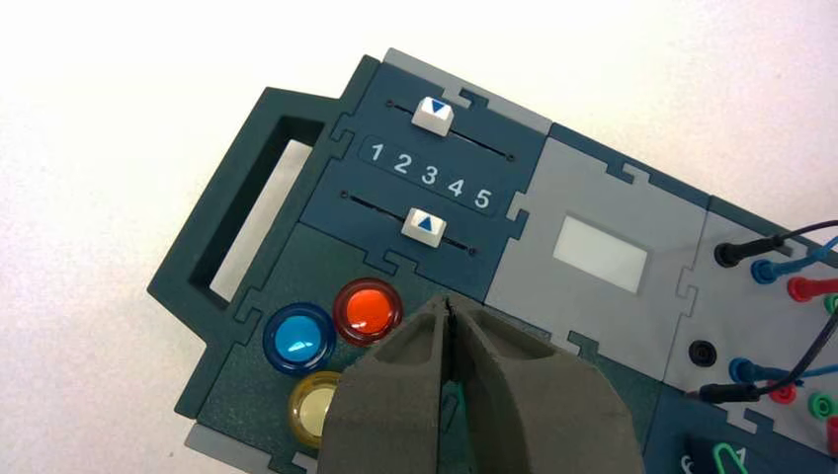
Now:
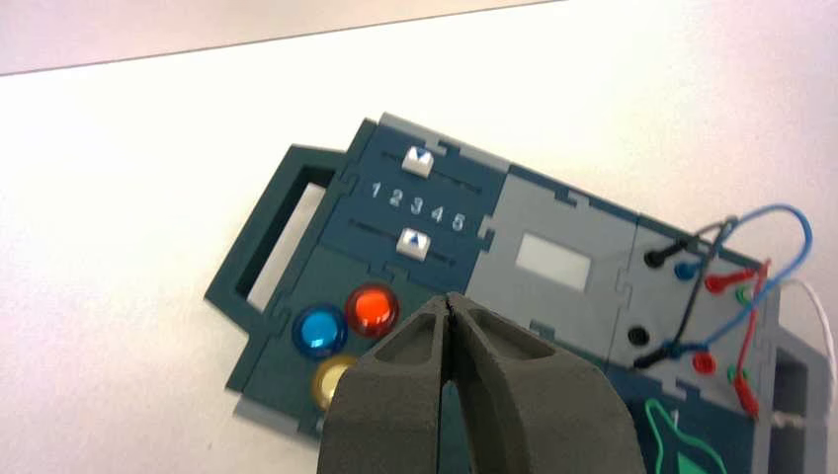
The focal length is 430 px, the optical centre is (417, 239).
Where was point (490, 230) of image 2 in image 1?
[523, 211]
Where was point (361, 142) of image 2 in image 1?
[358, 87]
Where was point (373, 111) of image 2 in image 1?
[374, 48]
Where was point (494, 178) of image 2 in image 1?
[531, 141]
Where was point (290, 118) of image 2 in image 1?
[271, 54]
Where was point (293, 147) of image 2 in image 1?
[268, 92]
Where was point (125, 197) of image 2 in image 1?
[64, 146]
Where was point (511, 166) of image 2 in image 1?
[552, 127]
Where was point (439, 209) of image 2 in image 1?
[458, 181]
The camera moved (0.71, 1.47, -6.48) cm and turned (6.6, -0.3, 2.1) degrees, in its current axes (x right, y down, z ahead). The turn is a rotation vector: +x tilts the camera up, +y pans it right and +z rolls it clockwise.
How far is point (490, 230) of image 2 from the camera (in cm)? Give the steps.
Same point in image 1: (523, 211)
Lens distortion: small
Without the rotation = (523, 211) rotated by (-6.6, 0.3, -2.1) degrees = (525, 257)
Disparity in x = 525 − 490 = 35 px
Pixels from centre = 525 − 417 = 108 px
Depth = (focal length × move right − pixels from centre × move ahead) / disparity = (430 × 0.71 − 108 × (-6.48)) / 35 = (305.3 − (-699.84)) / 35 = 1005.14 / 35 = 28.7 cm
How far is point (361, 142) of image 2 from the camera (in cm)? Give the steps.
Same point in image 1: (358, 87)
Lens distortion: small
Without the rotation = (358, 87) rotated by (-6.6, 0.3, -2.1) degrees = (358, 143)
Disparity in x = 358 − 361 = -3 px, too small to triangulate
Depth by eye ≈ 29.6 cm
